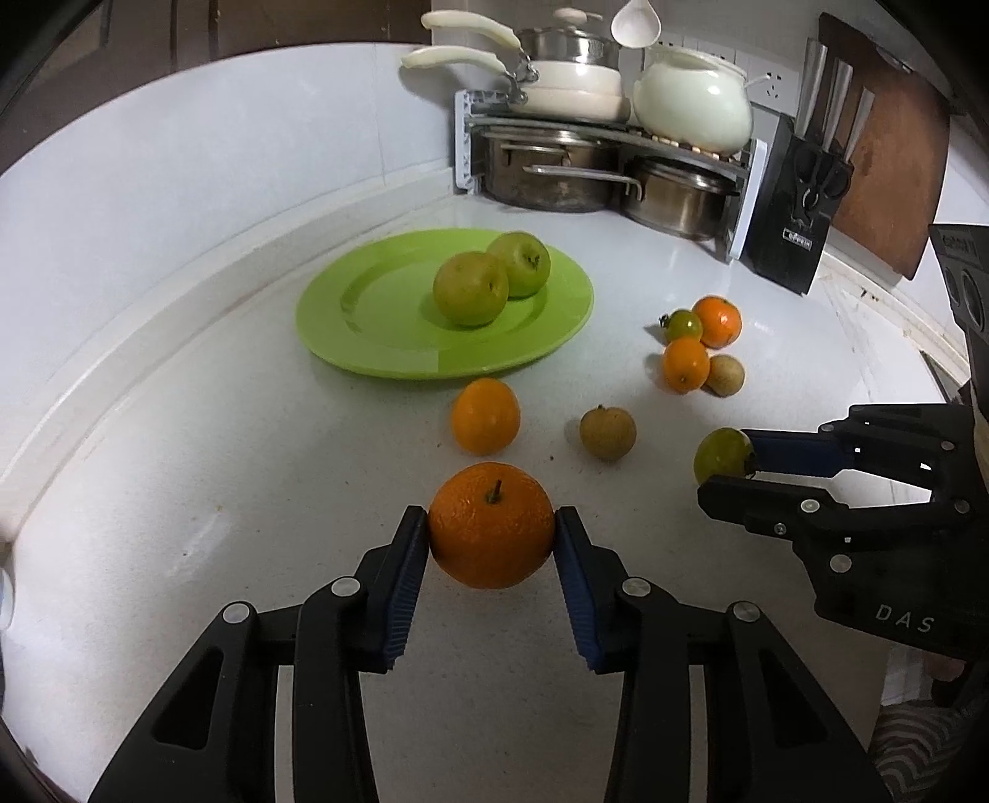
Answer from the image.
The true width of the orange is 37 mm.
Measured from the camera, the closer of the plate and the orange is the orange.
